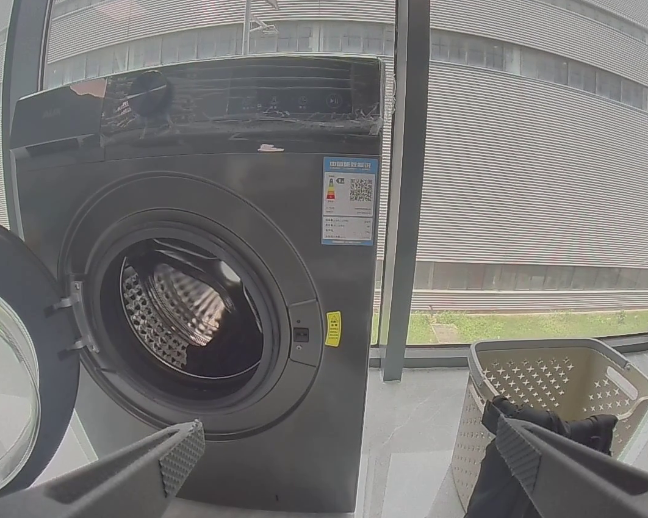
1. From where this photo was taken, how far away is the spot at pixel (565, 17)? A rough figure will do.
80 centimeters.
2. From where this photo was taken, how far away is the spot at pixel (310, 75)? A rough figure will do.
35 centimeters.
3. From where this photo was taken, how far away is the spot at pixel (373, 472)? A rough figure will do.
69 centimeters.
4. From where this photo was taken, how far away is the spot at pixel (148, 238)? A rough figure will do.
42 centimeters.
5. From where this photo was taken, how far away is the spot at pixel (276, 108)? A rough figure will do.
36 centimeters.
